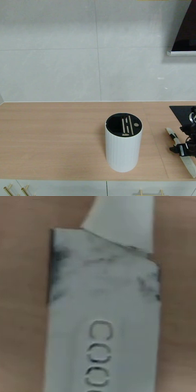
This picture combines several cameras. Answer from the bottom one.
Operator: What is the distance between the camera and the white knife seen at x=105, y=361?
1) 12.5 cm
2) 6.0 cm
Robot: 1
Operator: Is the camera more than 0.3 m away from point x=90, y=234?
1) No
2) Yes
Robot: 1
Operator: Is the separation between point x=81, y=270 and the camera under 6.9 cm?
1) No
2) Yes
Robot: 1
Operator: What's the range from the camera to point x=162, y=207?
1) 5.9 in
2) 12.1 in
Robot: 1
